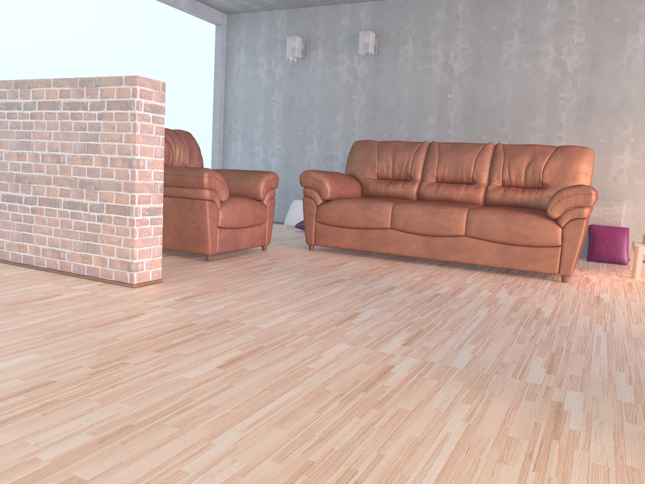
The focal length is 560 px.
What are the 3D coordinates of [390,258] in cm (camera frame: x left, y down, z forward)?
(-53, 13, 437)

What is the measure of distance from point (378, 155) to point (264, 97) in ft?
7.39

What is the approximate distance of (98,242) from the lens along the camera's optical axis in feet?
9.65

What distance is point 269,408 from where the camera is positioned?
1.51 m

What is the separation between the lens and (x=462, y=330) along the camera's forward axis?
2.40m

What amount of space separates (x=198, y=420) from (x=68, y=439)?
11.8 inches

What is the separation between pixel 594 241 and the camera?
4879 millimetres

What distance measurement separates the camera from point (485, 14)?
544 cm

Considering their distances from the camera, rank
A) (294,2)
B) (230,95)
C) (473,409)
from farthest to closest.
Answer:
(230,95) > (294,2) > (473,409)

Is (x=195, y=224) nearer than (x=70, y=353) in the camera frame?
No

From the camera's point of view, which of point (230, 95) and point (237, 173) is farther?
point (230, 95)

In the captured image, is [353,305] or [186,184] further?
[186,184]

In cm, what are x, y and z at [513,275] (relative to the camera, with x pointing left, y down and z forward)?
(-133, 24, 390)

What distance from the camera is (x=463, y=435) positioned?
141cm

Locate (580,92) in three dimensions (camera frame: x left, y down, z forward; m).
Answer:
(-2.37, -1.37, 5.13)

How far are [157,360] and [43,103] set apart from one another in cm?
194

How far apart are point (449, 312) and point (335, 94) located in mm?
4058

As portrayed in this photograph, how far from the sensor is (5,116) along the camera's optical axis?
319 cm

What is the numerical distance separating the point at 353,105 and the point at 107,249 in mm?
3861

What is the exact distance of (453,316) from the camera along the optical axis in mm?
2647

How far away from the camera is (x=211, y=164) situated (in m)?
6.96

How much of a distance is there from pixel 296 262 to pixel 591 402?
8.17 ft

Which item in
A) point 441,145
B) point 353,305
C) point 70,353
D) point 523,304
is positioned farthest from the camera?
point 441,145
